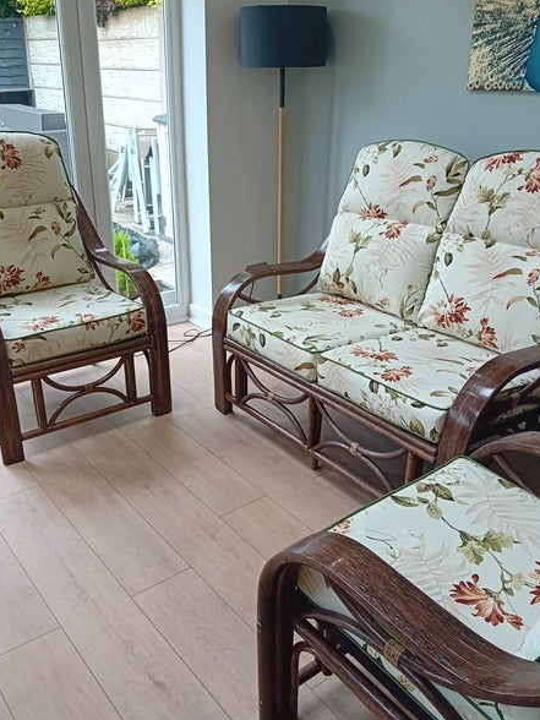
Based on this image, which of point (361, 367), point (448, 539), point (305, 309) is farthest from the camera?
point (305, 309)

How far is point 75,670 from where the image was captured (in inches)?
65.4

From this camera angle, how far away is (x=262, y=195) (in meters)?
3.67

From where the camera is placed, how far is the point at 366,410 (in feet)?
6.97

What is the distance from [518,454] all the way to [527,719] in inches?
65.4

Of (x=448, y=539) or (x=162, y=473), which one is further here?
(x=162, y=473)

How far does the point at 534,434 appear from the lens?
5.32 ft

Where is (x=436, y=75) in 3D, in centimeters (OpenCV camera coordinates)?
(68, -116, 277)

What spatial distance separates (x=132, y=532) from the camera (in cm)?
214

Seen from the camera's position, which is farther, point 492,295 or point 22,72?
point 22,72

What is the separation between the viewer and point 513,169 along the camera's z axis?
2309mm

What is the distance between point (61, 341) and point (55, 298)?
1.22ft

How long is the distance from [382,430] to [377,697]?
3.03 feet

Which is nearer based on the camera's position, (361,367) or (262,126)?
(361,367)

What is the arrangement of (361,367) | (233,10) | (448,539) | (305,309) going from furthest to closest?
1. (233,10)
2. (305,309)
3. (361,367)
4. (448,539)

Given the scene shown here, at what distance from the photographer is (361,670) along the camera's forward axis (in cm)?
137

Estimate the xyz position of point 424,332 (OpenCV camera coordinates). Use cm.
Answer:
(55, -10, 244)

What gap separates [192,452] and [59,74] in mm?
1852

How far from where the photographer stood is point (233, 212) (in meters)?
3.60

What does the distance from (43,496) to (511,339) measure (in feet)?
5.32

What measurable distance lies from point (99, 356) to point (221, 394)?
21.0 inches

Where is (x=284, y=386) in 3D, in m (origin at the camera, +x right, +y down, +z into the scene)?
(0.07, 0.12, 3.05)

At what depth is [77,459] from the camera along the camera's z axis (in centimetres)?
254
